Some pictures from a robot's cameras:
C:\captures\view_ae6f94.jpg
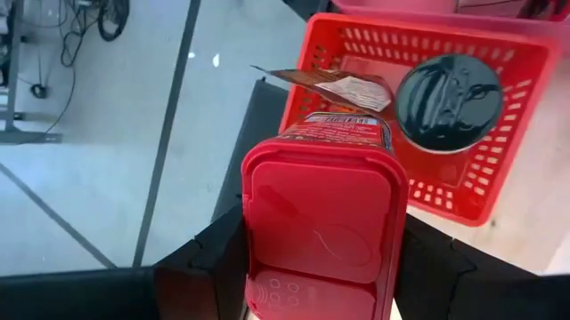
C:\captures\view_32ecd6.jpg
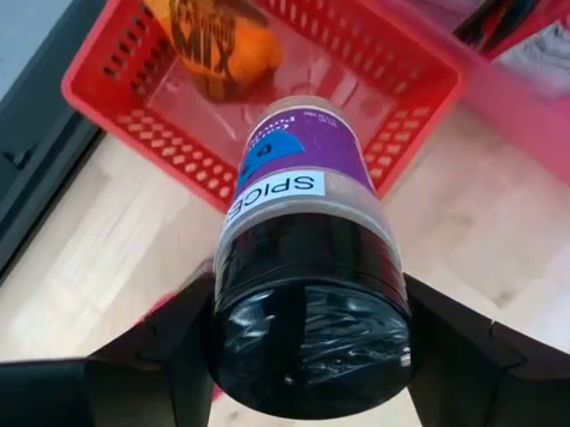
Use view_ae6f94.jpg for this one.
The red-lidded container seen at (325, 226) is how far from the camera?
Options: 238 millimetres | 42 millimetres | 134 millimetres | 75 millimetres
75 millimetres
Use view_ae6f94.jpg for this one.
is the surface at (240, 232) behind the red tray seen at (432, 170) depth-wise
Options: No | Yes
No
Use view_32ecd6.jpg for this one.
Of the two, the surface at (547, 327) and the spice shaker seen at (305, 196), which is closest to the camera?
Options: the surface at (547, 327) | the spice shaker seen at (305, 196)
the spice shaker seen at (305, 196)
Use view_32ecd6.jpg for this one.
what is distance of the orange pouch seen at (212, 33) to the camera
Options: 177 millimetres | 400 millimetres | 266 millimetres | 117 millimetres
177 millimetres
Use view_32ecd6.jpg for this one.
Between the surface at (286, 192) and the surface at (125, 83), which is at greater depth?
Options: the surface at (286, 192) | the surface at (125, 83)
the surface at (125, 83)
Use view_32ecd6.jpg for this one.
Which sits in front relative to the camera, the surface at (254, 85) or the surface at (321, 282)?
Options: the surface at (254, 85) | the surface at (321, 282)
the surface at (321, 282)
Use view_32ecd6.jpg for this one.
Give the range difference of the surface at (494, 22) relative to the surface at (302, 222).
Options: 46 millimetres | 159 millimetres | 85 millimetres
85 millimetres
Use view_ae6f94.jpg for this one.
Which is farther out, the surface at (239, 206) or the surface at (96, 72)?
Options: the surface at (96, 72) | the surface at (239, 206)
the surface at (96, 72)
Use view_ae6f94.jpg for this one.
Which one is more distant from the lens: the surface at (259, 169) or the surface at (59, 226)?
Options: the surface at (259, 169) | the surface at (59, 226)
the surface at (59, 226)
